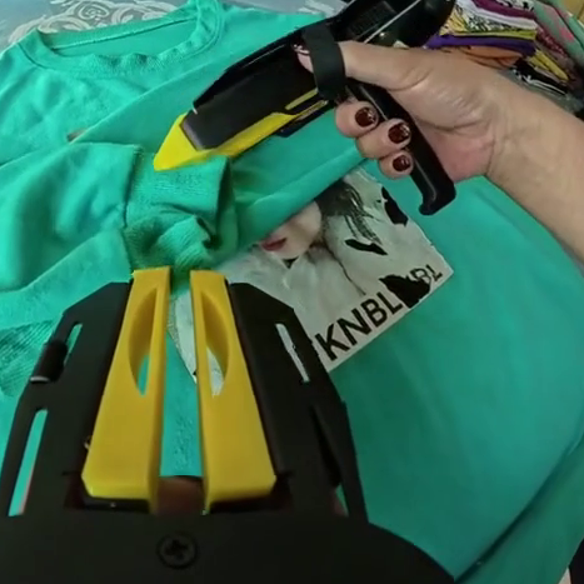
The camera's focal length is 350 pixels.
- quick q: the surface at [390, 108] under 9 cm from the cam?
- no
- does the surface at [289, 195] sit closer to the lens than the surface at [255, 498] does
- no
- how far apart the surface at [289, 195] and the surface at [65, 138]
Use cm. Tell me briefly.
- Around 18.8 cm, point to point.
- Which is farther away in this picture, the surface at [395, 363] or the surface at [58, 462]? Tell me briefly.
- The surface at [395, 363].
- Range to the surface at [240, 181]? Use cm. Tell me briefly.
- 25.5 cm from the camera.
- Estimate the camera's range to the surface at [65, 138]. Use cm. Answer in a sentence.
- That's 22.6 cm.
